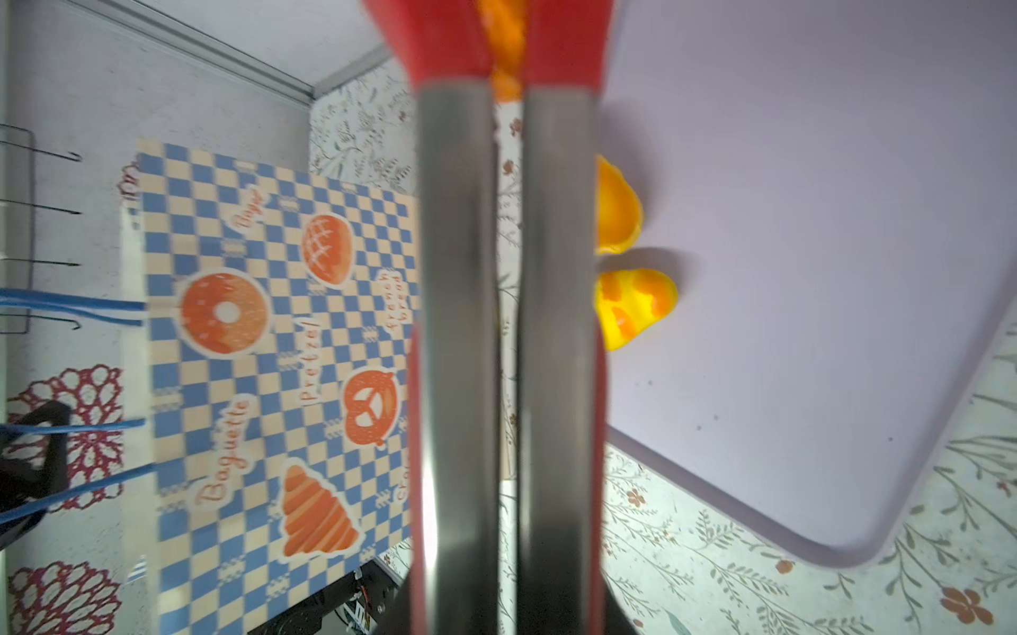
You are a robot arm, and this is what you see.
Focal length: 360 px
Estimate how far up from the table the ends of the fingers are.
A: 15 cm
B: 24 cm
B
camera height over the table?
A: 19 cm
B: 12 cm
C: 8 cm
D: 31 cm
D
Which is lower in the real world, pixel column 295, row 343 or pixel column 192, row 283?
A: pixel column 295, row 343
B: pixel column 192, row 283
A
